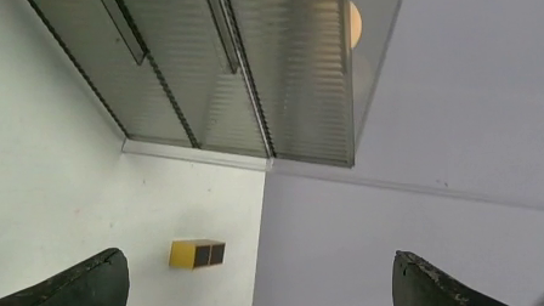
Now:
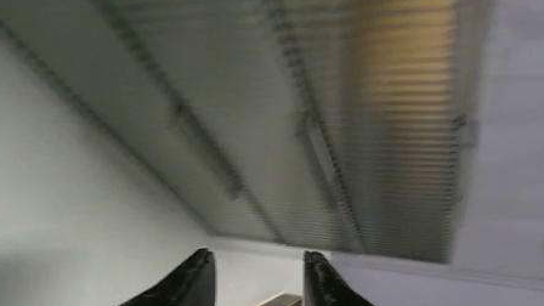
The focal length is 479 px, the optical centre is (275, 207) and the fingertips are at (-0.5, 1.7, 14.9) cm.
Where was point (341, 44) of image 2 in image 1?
out of view
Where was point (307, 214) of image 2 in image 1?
[212, 97]
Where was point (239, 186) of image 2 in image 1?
[142, 52]
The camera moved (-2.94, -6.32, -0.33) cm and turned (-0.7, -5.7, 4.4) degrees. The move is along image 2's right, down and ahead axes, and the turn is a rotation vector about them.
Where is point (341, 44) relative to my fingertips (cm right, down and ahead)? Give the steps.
In image 1: out of view, so can't triangulate
Depth ≈ 13.3 cm
Right of the camera = (x − centre x) × depth / focal length = (341 − 275) × 13.3 / 479 = 1.8 cm
Down from the camera = (y − centre y) × depth / focal length = (44 − 207) × 13.3 / 479 = -4.5 cm
Offset = (right, down, depth) − fingertips = (1.8, -4.5, 13.3) − (-0.5, 1.7, 14.9) = (2.3, -6.2, -1.6) cm
Between the fingers? no
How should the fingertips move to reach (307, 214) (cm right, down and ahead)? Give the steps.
In image 1: (212, 97)
Lens distortion: small
Corrected for the turn = (212, 97) rotated by (0.7, 5.7, -4.4) degrees = (251, 95)
Parallax in y = 95 − 214 = -119 px
Pixels from centre = 95 − 207 = -112 px
Depth = (focal length × move down − pixels from centre × move ahead) / parallax = (479 × (-6.32) − (-112) × (-0.33)) / (-119) = (-3027.28 − 36.96) / (-119) = -3064.24 / (-119) = 25.7 cm
Right of the camera = (x − centre x) × depth / focal length = (307 − 275) × 25.7 / 479 = 1.7 cm
Down from the camera = (y − centre y) × depth / focal length = (214 − 207) × 25.7 / 479 = 0.4 cm
Offset = (right, down, depth) − fingertips = (1.7, 0.4, 25.7) − (-0.5, 1.7, 14.9) = (2.2, -1.3, 10.8) cm
Between the fingers? no
